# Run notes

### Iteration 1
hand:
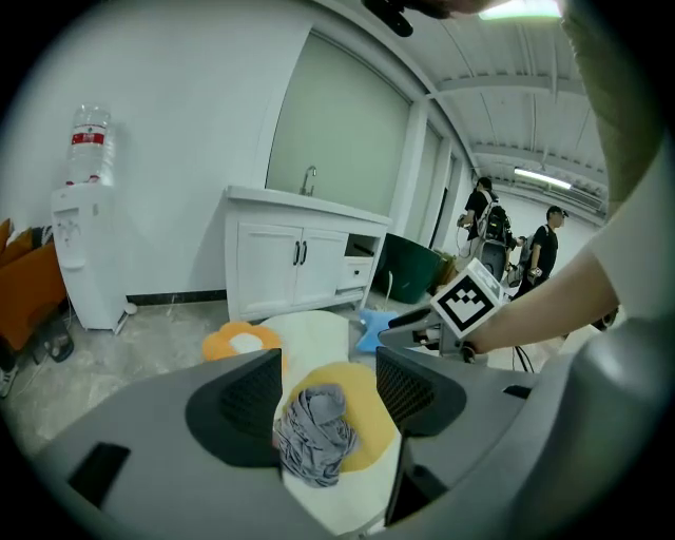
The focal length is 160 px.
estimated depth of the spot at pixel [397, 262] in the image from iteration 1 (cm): 141.4
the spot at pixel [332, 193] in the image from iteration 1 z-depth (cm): 141.2

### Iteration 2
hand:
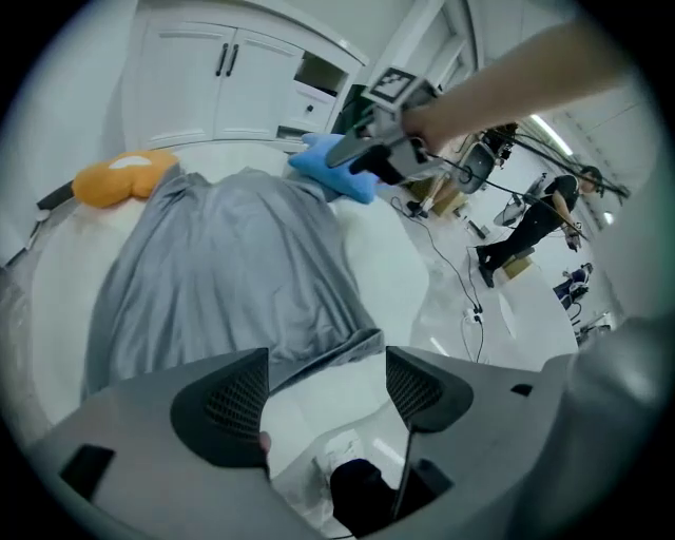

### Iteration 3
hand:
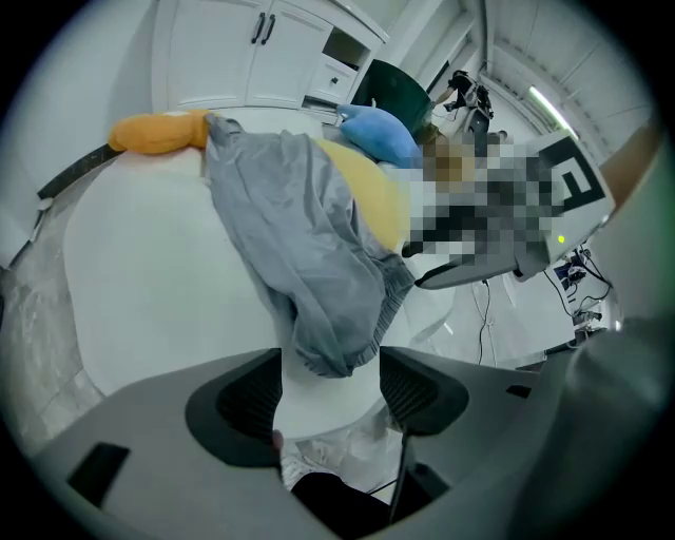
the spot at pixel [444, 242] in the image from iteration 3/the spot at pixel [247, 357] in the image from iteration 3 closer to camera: spot at pixel [247, 357] in the image from iteration 3
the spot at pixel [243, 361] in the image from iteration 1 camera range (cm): 6.6
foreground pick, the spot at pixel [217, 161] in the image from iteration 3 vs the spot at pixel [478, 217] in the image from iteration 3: spot at pixel [478, 217] in the image from iteration 3
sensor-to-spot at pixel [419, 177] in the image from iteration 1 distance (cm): 205.8
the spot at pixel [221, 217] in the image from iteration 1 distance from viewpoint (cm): 86.8
